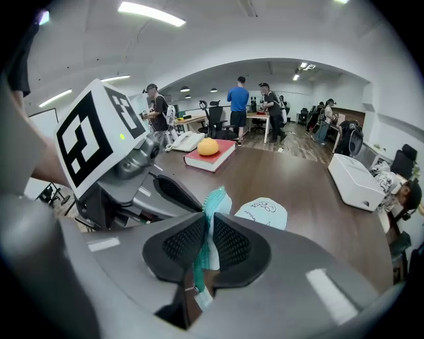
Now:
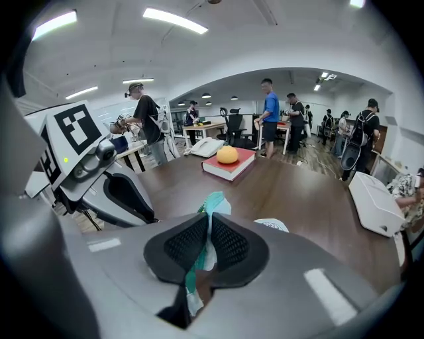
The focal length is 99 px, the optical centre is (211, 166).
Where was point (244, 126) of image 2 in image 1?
[224, 118]
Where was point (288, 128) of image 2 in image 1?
[268, 118]
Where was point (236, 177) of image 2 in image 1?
[218, 167]
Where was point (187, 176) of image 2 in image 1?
[170, 172]
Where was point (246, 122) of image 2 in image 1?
[227, 114]
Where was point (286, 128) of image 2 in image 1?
[266, 117]
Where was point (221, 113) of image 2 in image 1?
[201, 106]
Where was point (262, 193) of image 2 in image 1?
[244, 180]
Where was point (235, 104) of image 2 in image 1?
[214, 96]
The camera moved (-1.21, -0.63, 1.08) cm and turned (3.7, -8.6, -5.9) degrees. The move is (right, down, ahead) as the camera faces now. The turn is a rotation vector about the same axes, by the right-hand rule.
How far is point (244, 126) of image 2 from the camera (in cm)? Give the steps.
In image 1: (224, 118)
Lens distortion: small
Corrected for the turn = (224, 118) rotated by (-3.7, 8.6, 5.9) degrees = (244, 127)
Shift in y = 127 − 126 = 1 px, too small to triangulate
Depth by eye ≈ 259.0 cm
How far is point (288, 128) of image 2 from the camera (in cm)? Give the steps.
In image 1: (268, 118)
Lens distortion: too large to triangulate
Depth by eye ≈ 210.6 cm
